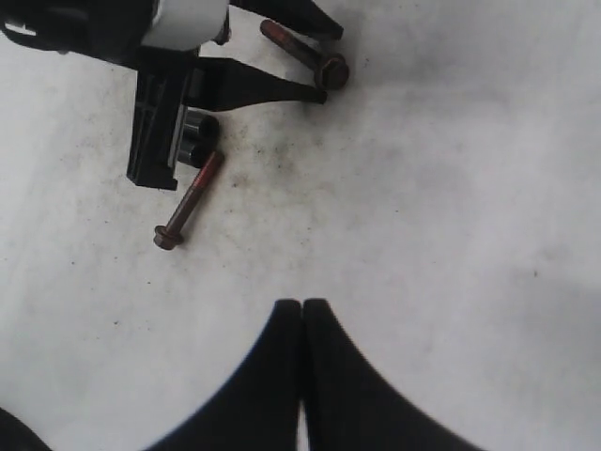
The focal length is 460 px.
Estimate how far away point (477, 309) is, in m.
0.204
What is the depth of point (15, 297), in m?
0.441
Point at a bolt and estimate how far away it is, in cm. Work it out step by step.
Position in the image: (167, 237)
Edges: (160, 247), (221, 165)
Apparent span = √((221 - 160)² + (247 - 165)²) = 102 px
True span ≈ 6.9 cm
Depth = focal length × true span / apparent span = 460 × 6.9 / 102 = 31.1 cm
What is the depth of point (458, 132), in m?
0.217
